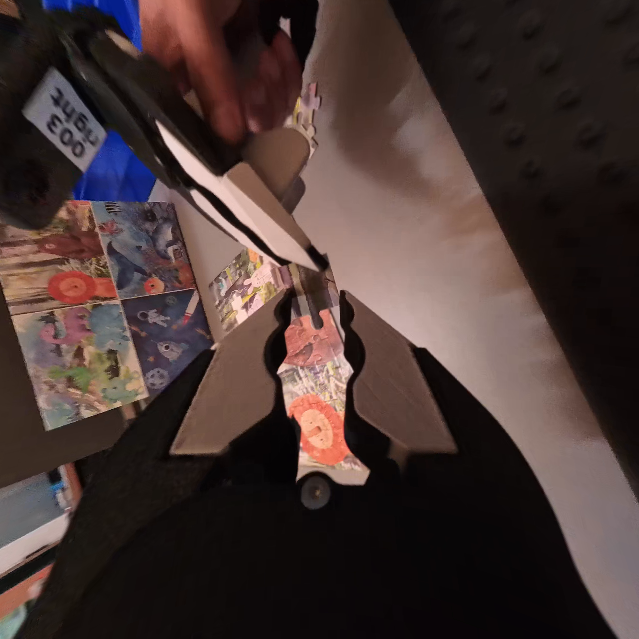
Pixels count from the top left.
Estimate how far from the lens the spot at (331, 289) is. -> Somewhere near 0.15 metres.
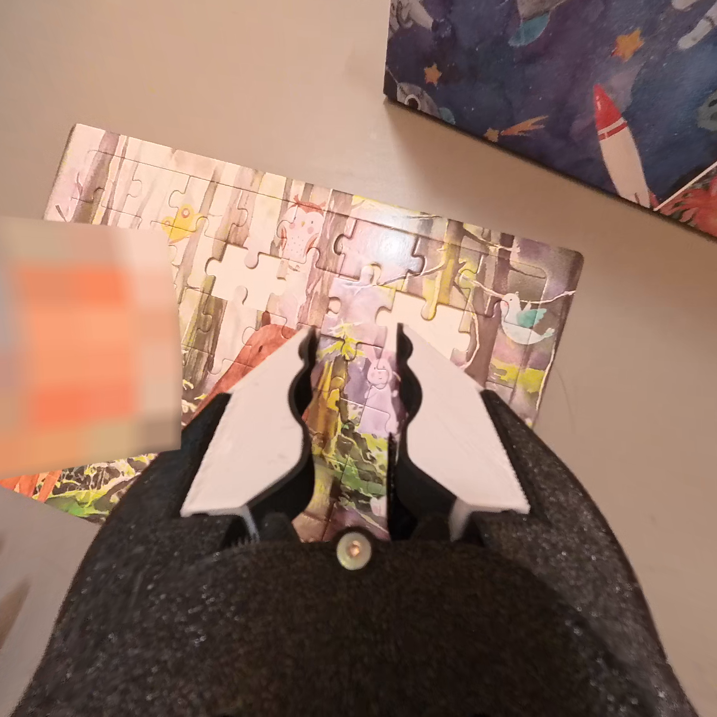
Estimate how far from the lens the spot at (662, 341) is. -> Somewhere near 0.15 metres.
